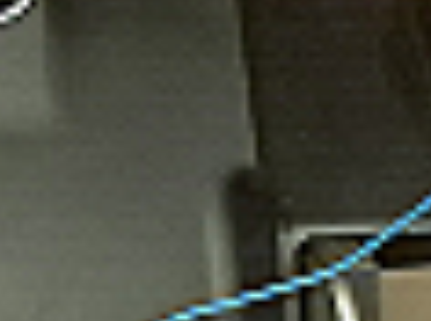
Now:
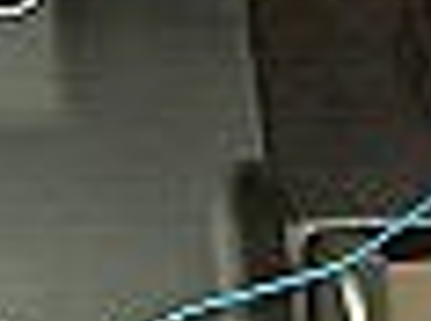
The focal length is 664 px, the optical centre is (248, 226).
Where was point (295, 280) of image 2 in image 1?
moved
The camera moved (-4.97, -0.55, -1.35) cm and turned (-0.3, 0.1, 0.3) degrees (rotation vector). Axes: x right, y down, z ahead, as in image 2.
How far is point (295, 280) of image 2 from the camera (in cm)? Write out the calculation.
Match in image 1: it moved, so can't triangulate
Depth by eye ≈ 40.9 cm
